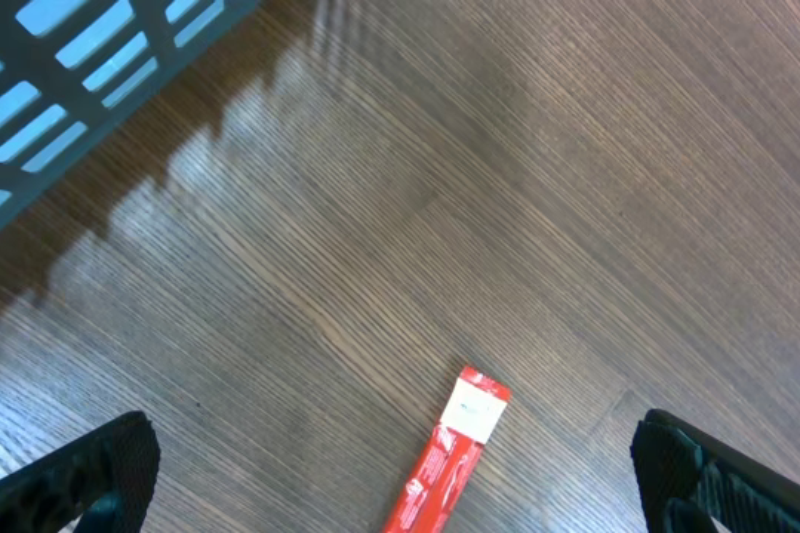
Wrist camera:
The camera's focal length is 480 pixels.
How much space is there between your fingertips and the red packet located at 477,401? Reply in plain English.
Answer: Straight-line range from the fingertips to the red packet located at 477,401: 16.9 centimetres.
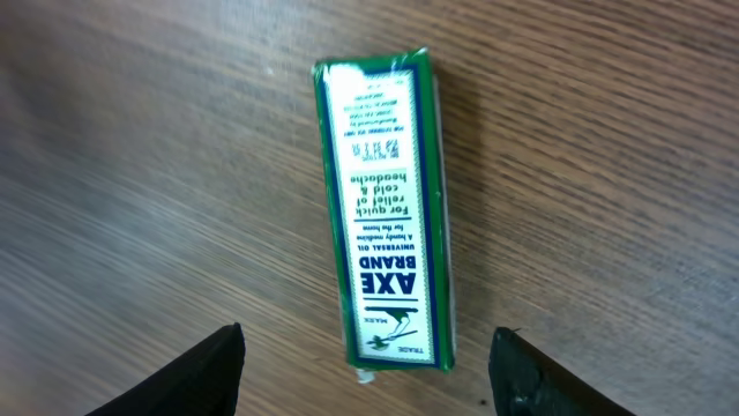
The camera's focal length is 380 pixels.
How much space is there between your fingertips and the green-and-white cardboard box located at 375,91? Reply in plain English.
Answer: Straight-line range from the fingertips to the green-and-white cardboard box located at 375,91: 6.5 centimetres.
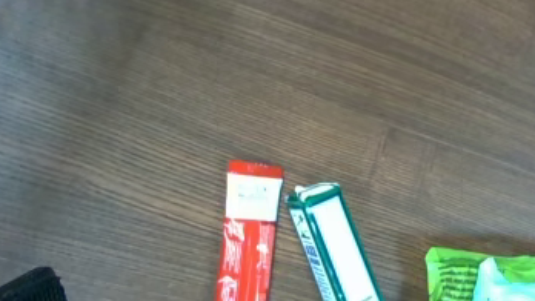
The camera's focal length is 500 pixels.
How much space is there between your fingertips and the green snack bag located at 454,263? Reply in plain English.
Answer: Straight-line range from the fingertips to the green snack bag located at 454,263: 23.6 centimetres.
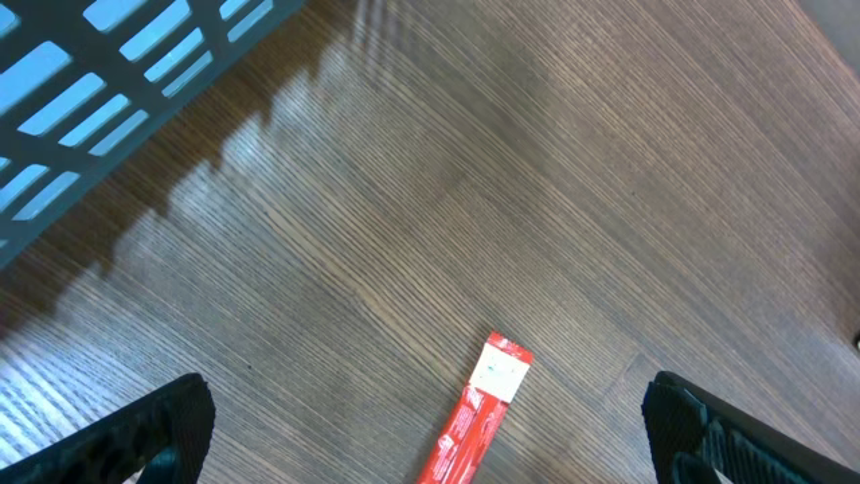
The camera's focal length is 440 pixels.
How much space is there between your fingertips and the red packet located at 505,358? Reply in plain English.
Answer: Straight-line range from the fingertips to the red packet located at 505,358: 17.4 centimetres.
